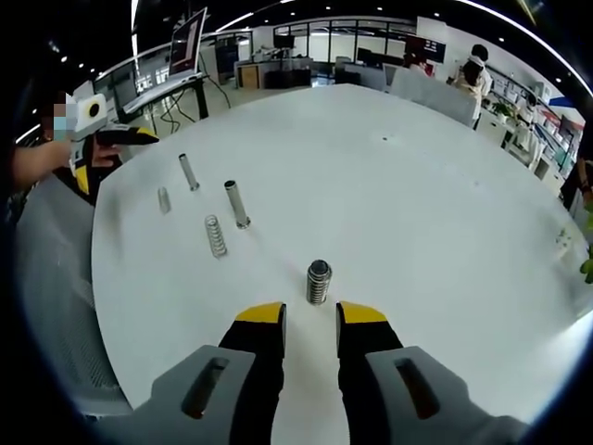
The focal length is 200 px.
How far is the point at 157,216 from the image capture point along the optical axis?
0.226 m

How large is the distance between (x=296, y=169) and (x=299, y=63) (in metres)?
5.575

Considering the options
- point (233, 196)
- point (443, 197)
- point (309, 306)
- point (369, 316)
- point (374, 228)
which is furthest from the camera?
point (443, 197)

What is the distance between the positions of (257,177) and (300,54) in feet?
19.778

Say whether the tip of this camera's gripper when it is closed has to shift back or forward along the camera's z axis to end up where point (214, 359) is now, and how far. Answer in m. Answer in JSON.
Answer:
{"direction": "back", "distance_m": 0.073}

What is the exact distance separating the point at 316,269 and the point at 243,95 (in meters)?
4.892

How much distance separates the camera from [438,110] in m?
0.655

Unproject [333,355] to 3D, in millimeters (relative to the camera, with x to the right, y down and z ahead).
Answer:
(23, 104, 123)

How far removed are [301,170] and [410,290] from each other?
21.5cm

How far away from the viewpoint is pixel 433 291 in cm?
15.2

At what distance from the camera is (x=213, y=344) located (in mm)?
126

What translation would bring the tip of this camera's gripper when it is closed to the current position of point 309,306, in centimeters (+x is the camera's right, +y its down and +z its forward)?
(0.1, 1.0, 2.7)

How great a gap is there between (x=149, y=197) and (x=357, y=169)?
0.346m

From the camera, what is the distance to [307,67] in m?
4.206

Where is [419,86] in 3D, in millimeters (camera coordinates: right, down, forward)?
(558, -640, 663)

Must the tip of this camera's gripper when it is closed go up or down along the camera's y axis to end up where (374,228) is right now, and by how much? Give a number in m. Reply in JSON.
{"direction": "up", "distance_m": 0.052}

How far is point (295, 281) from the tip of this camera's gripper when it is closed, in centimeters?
4.5

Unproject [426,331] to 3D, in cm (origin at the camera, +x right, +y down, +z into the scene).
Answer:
(10.8, 9.8, 12.7)

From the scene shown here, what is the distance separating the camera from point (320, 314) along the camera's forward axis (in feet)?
0.482

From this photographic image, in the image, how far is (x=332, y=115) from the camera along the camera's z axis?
1.505 ft

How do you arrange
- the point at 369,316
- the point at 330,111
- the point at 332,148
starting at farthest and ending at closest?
the point at 330,111, the point at 332,148, the point at 369,316

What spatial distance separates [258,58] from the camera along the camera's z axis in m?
3.989

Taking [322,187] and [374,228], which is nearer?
[374,228]

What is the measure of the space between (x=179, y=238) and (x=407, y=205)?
0.288 metres

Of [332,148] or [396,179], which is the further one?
[332,148]

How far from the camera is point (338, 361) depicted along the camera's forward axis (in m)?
0.120

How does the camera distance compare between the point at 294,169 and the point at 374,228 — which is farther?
the point at 294,169
